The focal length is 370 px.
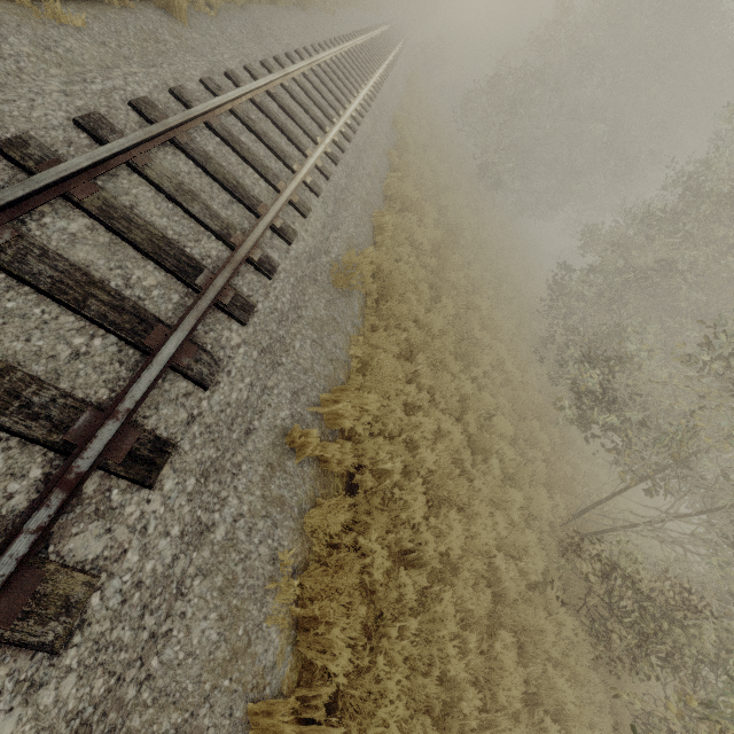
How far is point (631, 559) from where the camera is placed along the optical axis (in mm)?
7367

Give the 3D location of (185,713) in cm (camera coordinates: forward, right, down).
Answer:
(243, -120, 230)

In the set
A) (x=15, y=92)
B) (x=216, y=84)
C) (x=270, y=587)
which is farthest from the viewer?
(x=216, y=84)

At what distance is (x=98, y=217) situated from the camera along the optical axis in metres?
3.45

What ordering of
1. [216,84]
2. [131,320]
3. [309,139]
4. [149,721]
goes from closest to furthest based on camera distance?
[149,721] → [131,320] → [216,84] → [309,139]

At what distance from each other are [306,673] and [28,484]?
2992 mm

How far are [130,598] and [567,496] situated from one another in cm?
1042

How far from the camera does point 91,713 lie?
2.08 meters

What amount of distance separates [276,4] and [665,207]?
47.1 ft

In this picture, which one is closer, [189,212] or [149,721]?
[149,721]

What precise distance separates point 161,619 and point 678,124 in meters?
33.6

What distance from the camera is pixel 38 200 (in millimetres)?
3100

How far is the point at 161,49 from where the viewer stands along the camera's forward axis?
5852 millimetres

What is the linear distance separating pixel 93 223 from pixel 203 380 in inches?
71.2

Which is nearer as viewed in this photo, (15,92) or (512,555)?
(15,92)

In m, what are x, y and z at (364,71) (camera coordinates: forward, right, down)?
(15.62, -0.12, -12.57)

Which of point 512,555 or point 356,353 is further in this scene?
point 512,555

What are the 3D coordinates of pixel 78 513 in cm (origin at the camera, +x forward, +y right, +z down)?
(241, -189, 96)

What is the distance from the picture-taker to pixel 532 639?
600 cm

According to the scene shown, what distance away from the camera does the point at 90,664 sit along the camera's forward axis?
7.02 feet

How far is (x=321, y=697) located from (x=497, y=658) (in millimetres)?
3050

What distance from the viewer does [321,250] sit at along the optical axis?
6445 millimetres

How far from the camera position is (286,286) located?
5098mm
